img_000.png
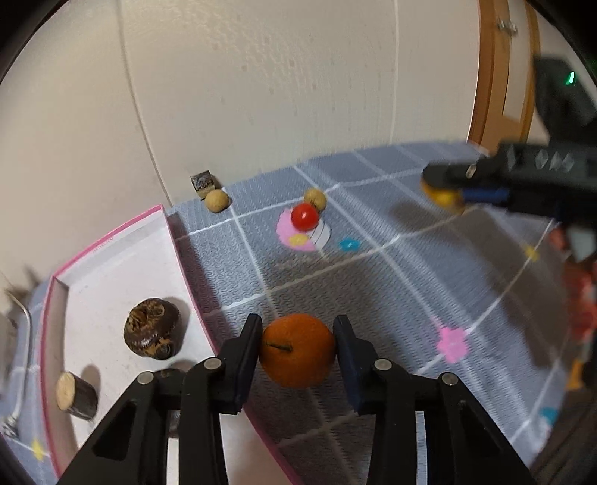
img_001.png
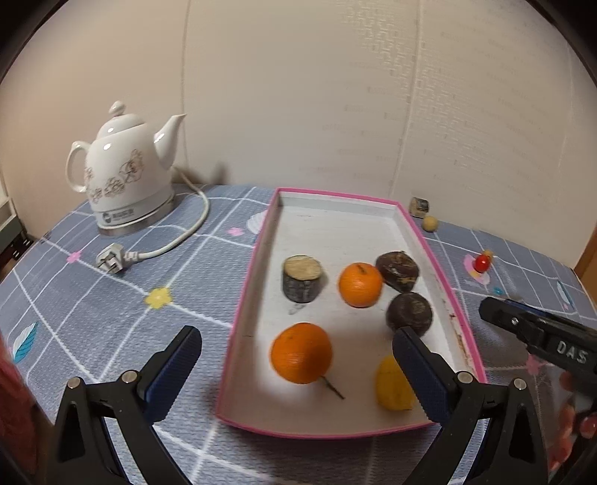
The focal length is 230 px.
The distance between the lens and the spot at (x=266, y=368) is 15.3 cm.
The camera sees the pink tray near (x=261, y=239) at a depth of 23.7 cm.
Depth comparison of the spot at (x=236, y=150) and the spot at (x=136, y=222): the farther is the spot at (x=236, y=150).
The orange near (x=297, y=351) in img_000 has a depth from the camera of 9.6 cm.
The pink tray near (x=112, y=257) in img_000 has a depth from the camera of 21.0 cm.
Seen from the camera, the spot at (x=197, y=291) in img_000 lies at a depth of 18.0 cm.
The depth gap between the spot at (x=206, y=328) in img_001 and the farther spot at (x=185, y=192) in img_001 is 19.7 cm.
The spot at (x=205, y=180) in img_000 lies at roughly 25.5 cm from the camera.
